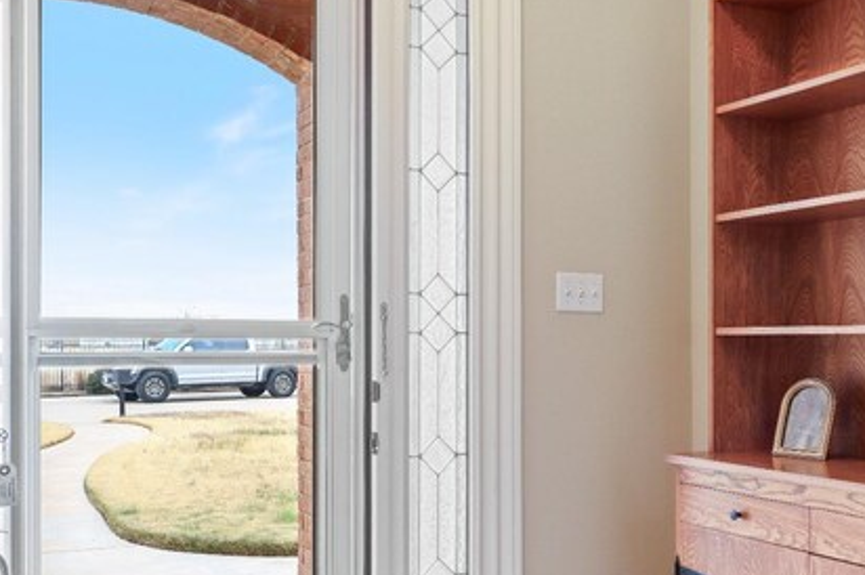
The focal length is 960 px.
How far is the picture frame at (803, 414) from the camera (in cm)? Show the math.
Edges: (812, 378), (798, 457)
Physical size ≈ 20.7 cm
Size in pixels = √((812 - 798)² + (457 - 378)²) = 80 px
Distance from the camera = focal length · physical size / size in pixels = 960 · 20.7 / 80 = 248.4 cm
